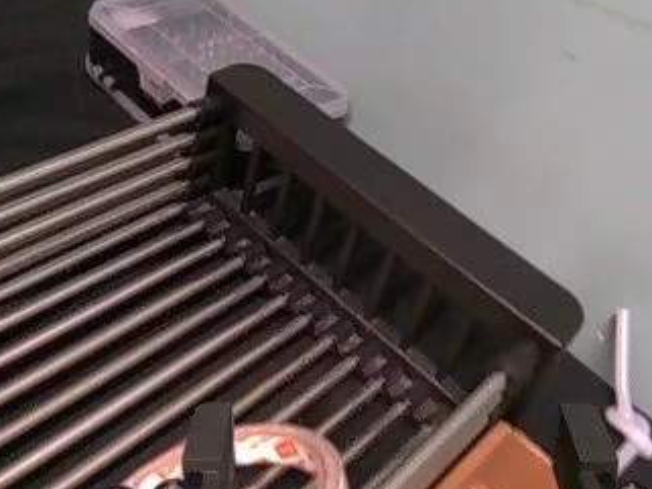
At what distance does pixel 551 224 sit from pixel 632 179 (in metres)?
0.056

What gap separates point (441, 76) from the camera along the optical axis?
1.438ft

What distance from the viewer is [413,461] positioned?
0.273 metres

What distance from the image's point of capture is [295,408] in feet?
1.172

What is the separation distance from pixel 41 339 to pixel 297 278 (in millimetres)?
124

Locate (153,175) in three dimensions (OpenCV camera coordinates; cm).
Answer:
(-8.5, -3.5, 40.1)

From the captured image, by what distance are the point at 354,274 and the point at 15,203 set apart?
0.519 ft

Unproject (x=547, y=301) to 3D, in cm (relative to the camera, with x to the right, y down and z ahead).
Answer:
(9.1, 2.3, 32.8)

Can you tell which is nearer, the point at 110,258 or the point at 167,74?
the point at 110,258

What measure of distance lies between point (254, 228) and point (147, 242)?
5.7 cm

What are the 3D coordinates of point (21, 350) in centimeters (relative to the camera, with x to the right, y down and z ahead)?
(-12.9, 4.5, 35.1)

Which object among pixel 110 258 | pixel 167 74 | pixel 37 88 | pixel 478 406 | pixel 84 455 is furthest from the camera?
pixel 37 88

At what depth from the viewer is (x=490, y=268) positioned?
1.103ft

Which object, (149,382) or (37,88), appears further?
(37,88)

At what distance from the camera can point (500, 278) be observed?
33.2cm

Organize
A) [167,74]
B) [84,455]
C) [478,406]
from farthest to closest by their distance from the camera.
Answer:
[167,74], [84,455], [478,406]

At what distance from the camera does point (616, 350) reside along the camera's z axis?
1.350 ft

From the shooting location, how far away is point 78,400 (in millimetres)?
343

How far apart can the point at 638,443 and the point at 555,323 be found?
108 millimetres

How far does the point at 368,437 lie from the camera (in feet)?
1.169

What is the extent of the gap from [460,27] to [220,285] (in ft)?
0.604

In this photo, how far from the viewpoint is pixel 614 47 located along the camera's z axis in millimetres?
359

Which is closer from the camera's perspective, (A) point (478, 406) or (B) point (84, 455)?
(A) point (478, 406)
